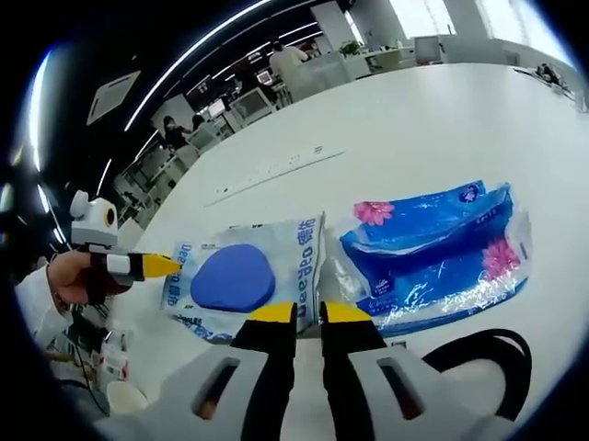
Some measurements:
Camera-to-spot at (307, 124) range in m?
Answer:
0.43 m
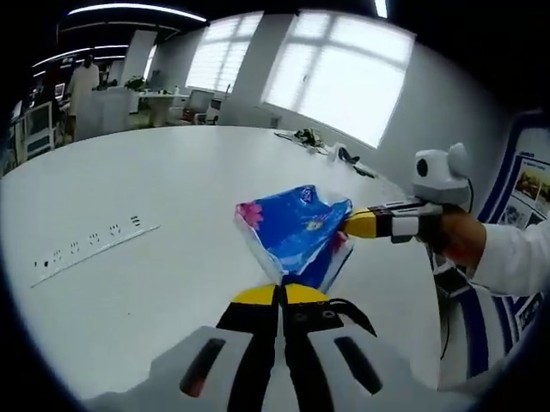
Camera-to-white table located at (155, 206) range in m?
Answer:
0.27 m
